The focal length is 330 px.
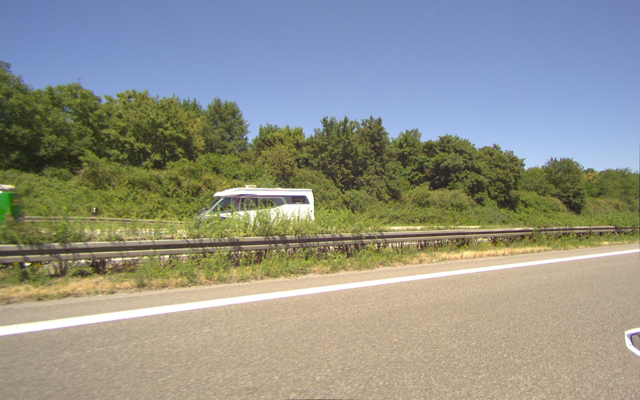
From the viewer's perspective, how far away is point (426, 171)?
51.2 m

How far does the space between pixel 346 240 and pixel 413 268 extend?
2.06 m

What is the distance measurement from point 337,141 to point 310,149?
3755 millimetres

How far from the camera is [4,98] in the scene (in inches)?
982

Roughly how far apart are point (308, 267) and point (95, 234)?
4211 mm

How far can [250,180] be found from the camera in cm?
3174

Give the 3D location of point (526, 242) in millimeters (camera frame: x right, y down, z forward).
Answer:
(8271, 1542, 13294)

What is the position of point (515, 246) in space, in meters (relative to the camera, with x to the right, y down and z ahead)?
(7.16, 1.56, 12.17)

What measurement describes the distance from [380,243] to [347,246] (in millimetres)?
964

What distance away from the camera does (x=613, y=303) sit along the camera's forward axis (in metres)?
5.07

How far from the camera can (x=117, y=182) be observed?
2721 centimetres

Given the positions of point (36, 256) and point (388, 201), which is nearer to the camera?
point (36, 256)

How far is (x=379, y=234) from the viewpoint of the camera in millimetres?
9690

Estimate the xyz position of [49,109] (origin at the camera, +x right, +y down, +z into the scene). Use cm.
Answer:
(-2259, -735, 2712)

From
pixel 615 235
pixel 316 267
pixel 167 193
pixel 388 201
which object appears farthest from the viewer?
pixel 388 201

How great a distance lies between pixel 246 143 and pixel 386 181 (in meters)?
17.9

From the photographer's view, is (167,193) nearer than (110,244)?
No

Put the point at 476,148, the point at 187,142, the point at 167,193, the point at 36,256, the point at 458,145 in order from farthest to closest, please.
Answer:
1. the point at 476,148
2. the point at 458,145
3. the point at 187,142
4. the point at 167,193
5. the point at 36,256

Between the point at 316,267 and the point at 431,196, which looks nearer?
the point at 316,267

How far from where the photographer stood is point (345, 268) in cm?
769

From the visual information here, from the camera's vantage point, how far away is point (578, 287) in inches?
241

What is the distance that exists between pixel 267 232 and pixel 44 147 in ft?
95.1

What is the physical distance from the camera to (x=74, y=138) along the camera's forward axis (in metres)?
30.3
